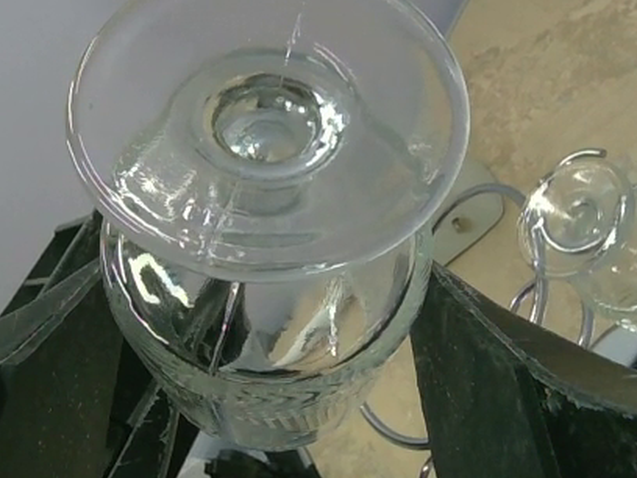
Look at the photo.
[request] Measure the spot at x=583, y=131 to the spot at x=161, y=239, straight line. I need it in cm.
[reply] 58.7 cm
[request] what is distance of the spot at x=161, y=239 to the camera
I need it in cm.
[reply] 7.8 cm
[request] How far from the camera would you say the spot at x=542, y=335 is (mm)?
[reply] 97 mm
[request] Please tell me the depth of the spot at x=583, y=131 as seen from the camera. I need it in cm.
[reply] 58.9 cm
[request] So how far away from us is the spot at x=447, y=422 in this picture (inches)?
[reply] 4.3 in
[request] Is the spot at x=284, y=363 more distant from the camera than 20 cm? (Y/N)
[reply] N
